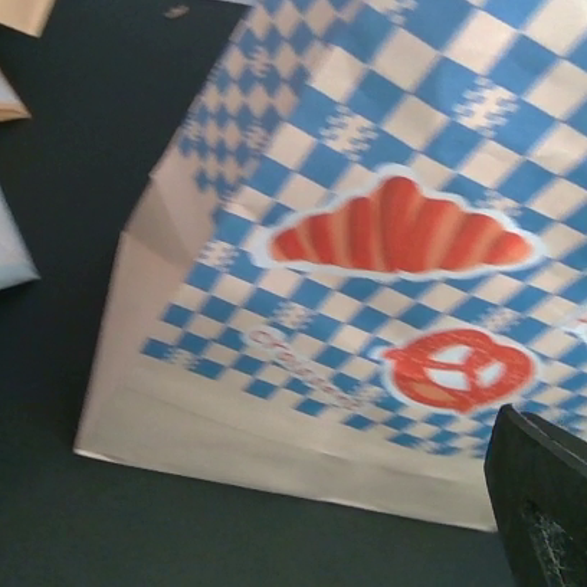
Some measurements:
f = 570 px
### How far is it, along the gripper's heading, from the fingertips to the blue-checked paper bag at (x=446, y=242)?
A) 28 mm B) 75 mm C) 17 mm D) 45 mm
B

